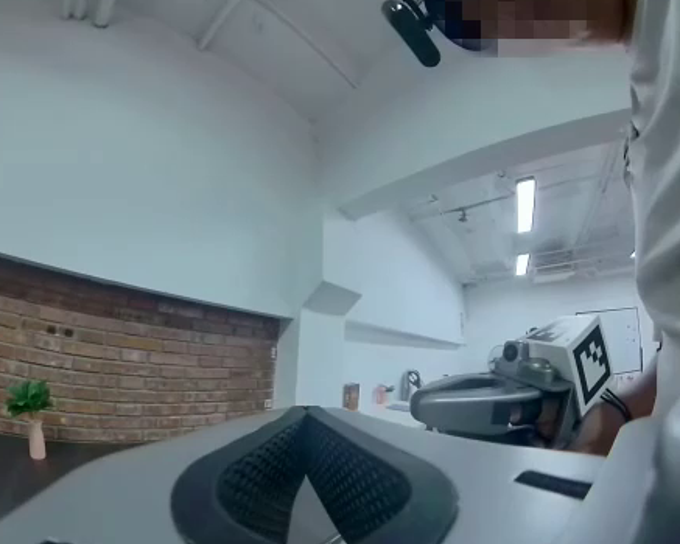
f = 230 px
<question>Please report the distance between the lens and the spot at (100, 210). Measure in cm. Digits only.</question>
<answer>62</answer>
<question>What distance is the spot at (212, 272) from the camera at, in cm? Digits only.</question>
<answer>98</answer>
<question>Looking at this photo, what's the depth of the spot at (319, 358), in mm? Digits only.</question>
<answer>1350</answer>
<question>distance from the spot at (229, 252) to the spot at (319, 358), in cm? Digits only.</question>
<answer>80</answer>
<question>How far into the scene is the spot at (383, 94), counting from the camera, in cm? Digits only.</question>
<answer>149</answer>
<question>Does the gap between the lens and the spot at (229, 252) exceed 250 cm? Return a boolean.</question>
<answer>false</answer>
